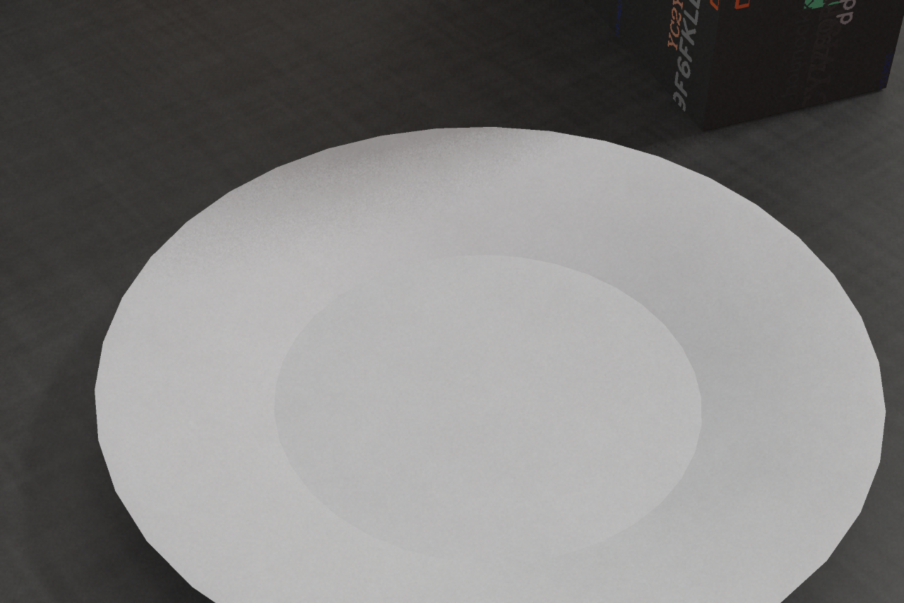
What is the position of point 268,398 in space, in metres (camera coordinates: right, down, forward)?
(-0.040, 0.021, 0.315)

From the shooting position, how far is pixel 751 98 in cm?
39.5

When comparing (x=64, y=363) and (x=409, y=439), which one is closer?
(x=409, y=439)

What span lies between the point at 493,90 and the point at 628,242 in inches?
3.30

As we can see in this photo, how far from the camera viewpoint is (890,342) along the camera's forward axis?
1.103ft

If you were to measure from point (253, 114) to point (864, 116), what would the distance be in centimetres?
16.8

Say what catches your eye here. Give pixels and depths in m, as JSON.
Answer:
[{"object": "plate", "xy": [489, 383], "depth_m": 0.320}]

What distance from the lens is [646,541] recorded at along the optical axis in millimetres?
284

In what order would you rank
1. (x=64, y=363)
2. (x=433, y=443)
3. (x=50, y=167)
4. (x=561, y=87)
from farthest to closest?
1. (x=561, y=87)
2. (x=50, y=167)
3. (x=64, y=363)
4. (x=433, y=443)

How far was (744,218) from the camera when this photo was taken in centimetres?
34.5

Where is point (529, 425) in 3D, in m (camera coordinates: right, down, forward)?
(0.016, 0.026, 0.311)

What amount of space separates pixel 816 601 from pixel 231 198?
0.531ft

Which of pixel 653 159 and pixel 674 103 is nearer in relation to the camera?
pixel 653 159

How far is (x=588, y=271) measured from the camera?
13.68 inches

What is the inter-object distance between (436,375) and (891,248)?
0.122 m

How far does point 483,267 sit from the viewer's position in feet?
1.144

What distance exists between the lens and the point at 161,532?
0.274m

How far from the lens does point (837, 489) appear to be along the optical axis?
0.283m
